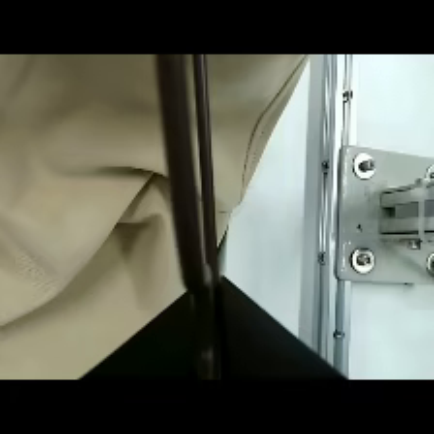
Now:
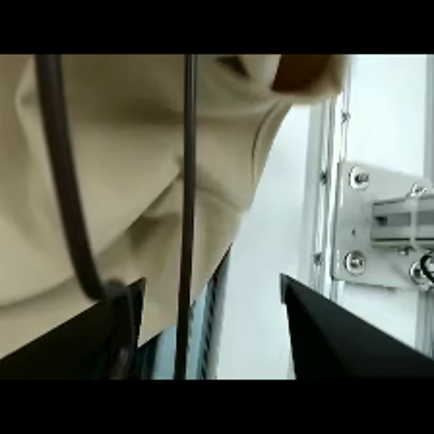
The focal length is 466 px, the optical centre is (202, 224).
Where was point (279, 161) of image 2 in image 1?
[274, 153]
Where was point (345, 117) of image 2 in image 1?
[347, 96]
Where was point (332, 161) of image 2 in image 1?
[333, 148]
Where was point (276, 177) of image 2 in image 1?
[270, 170]
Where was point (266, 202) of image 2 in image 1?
[260, 199]
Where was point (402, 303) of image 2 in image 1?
[420, 298]
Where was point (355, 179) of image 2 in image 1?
[359, 167]
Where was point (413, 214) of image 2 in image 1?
[421, 203]
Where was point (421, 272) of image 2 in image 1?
out of view
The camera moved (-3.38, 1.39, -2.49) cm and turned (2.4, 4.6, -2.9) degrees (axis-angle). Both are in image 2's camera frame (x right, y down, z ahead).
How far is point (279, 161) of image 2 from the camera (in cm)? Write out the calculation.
Same point in image 1: (274, 153)
Lens distortion: small
With the camera's turn undone = (274, 153) rotated by (-2.4, -4.6, 2.9) degrees = (239, 176)
Parallax in x = 239 − 279 = -40 px
Pixels from centre = 239 − 202 = 37 px
Depth = (focal length × move right − pixels from centre × move ahead) / parallax = (466 × (-3.38) − 37 × (-2.49)) / (-40) = (-1575.08 − (-92.13)) / (-40) = -1482.95 / (-40) = 37.1 cm
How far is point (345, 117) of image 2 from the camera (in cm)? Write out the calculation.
Same point in image 1: (347, 96)
Lens distortion: small
With the camera's turn undone = (347, 96) rotated by (-2.4, -4.6, 2.9) degrees = (311, 126)
Parallax in x = 311 − 345 = -34 px
Pixels from centre = 311 − 202 = 109 px
Depth = (focal length × move right − pixels from centre × move ahead) / parallax = (466 × (-3.38) − 109 × (-2.49)) / (-34) = (-1575.08 − (-271.41)) / (-34) = -1303.67 / (-34) = 38.3 cm
